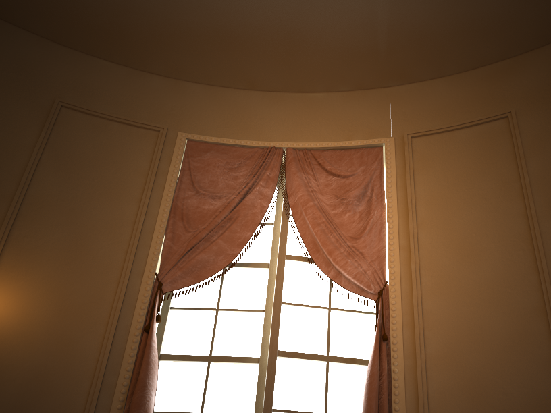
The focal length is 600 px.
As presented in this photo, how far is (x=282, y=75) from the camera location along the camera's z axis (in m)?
4.23

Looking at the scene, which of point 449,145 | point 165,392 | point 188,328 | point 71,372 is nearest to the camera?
point 71,372

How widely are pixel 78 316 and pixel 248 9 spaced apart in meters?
2.11

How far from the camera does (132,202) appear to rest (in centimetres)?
366

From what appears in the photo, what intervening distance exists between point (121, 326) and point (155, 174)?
104cm

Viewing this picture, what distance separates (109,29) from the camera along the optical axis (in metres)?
4.07

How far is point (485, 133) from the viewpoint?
3.65 metres

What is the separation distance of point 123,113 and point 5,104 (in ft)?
2.26

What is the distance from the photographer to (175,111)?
13.7 ft

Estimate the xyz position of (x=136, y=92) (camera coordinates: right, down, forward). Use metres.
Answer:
(-0.94, -0.77, 4.19)

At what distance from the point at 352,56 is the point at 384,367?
6.96 ft

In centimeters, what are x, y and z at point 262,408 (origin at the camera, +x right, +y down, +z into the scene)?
(-7, 107, 313)

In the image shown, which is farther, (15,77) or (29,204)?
(15,77)

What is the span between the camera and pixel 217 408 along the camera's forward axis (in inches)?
125

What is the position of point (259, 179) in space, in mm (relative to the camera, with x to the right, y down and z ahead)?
(-99, -173, 3860)

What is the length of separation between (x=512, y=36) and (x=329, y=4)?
1.20 metres

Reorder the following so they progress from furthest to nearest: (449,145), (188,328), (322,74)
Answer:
(322,74) → (449,145) → (188,328)

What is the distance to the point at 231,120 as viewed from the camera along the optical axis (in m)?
4.18

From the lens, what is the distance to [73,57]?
420 centimetres

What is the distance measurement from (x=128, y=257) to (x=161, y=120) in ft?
3.59

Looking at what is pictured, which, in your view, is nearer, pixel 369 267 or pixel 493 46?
pixel 369 267

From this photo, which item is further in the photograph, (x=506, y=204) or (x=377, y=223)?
(x=377, y=223)

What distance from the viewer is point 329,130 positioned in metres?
4.07
